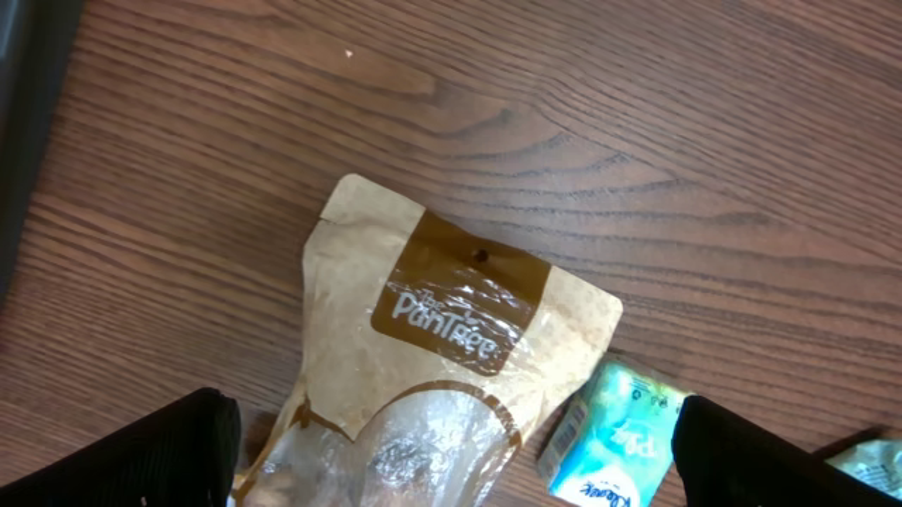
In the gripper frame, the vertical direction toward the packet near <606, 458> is down.
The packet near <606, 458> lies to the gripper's right.
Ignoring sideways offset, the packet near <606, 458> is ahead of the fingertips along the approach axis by 3.4 inches.
